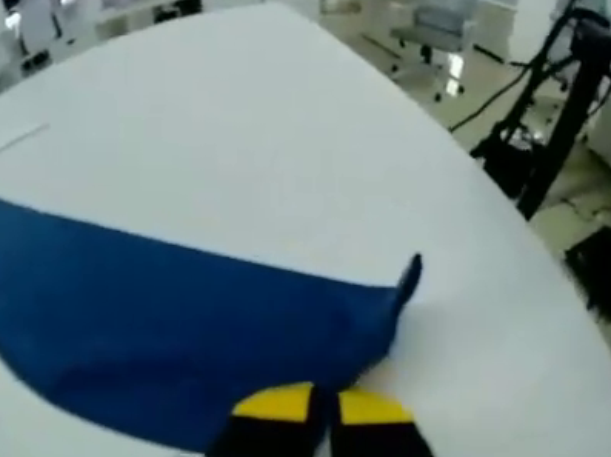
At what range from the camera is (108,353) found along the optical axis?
0.127 metres

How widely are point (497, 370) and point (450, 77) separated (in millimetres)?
2769

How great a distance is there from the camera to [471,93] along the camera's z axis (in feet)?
6.840

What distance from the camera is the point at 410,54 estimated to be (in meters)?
2.391

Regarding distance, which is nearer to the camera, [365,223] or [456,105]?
[365,223]

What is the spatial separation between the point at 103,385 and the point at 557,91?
3.658 metres

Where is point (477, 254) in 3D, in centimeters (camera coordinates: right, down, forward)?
(9.2, 1.4, 15.6)

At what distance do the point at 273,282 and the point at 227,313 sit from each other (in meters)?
0.027

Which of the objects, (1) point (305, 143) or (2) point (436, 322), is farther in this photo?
(1) point (305, 143)

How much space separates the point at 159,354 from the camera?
12.8 cm

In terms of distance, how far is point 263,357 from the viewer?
0.128 metres

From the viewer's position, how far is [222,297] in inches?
5.87

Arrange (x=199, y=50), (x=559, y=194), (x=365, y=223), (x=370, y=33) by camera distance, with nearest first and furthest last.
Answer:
(x=365, y=223), (x=199, y=50), (x=559, y=194), (x=370, y=33)

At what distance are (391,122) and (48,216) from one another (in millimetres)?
291

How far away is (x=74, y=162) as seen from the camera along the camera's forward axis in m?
0.254

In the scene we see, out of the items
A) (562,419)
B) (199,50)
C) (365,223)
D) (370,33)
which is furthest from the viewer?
(370,33)

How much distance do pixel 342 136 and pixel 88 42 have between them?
2373 mm

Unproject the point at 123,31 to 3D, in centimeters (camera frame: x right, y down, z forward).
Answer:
(-155.9, -167.9, 206.1)

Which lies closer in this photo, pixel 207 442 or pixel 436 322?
pixel 207 442

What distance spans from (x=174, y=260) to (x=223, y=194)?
0.055 meters

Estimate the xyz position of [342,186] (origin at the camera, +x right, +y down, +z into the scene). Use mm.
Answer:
(23, -25, 196)

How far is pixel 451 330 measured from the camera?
0.429 ft

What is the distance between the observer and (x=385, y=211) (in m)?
0.180
